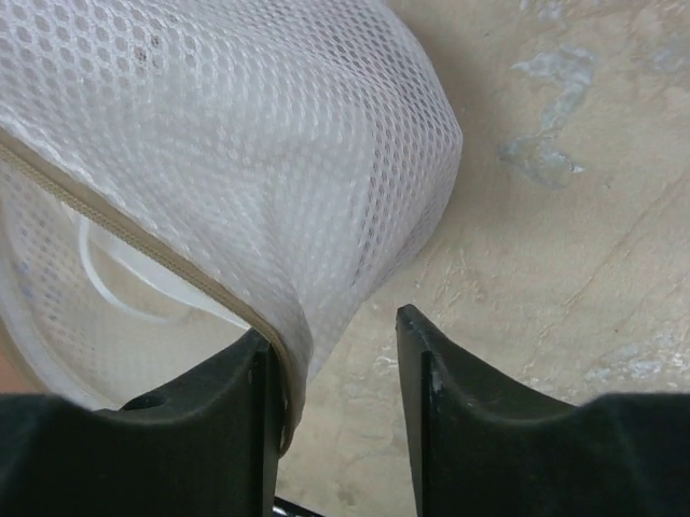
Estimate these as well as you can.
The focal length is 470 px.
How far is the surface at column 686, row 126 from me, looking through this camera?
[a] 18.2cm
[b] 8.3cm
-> [a]
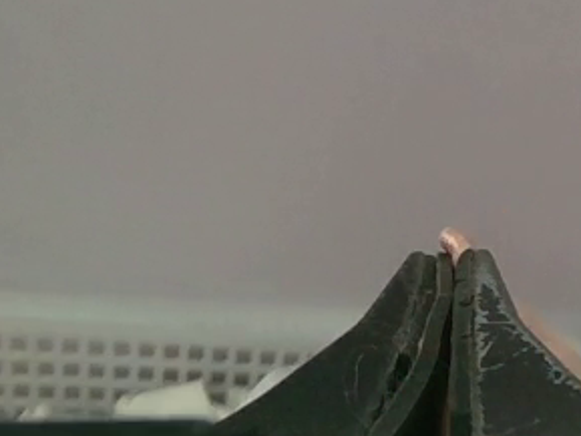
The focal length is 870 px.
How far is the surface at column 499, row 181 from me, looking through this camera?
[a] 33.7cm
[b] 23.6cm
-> [a]
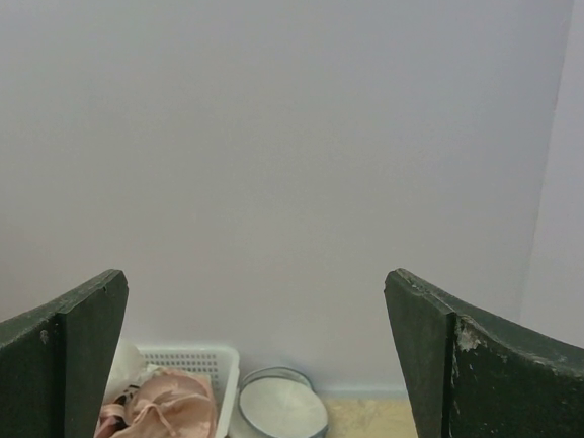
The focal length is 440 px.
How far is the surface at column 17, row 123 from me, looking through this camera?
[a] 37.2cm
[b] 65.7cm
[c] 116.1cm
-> [b]
